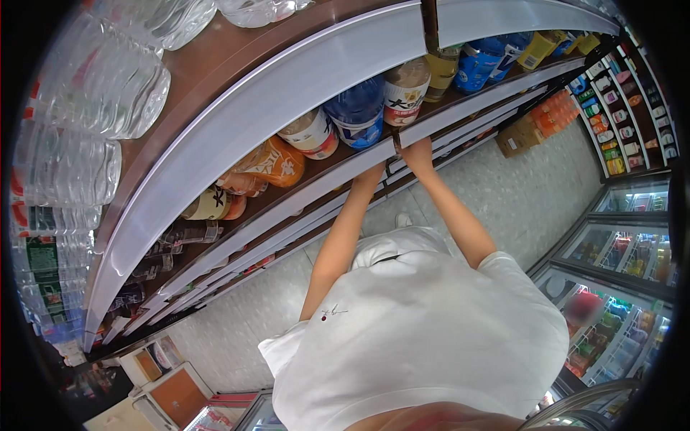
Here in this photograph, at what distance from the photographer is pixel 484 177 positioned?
1.254 metres

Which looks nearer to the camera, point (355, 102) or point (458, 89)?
point (355, 102)

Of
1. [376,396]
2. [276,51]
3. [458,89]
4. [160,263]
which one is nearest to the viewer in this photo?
[276,51]

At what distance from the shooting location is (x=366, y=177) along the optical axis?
0.449 metres

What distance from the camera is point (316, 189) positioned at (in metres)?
0.393

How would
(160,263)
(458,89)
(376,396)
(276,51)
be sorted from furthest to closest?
(160,263)
(458,89)
(376,396)
(276,51)

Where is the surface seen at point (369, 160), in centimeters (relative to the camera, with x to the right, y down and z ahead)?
(3.7, -8.9, 36.8)

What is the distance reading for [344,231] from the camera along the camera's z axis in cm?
43.2

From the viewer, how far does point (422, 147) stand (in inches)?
16.74

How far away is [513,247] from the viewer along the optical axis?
122.0 cm

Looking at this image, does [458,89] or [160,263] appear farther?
[160,263]

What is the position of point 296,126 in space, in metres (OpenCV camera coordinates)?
(-0.057, -0.097, 0.232)

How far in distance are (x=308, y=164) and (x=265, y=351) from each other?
0.301 m

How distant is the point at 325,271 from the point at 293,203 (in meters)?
0.139

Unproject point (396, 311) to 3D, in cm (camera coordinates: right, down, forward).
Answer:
(6.0, 12.3, 25.1)

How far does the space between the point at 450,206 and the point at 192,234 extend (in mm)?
463

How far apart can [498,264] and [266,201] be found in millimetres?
416

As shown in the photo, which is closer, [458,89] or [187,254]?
[458,89]

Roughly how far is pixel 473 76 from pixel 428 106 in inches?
3.93

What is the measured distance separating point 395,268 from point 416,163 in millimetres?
212

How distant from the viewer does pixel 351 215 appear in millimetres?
441

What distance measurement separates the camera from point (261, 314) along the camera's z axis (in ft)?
4.802

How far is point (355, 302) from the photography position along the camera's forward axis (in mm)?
283
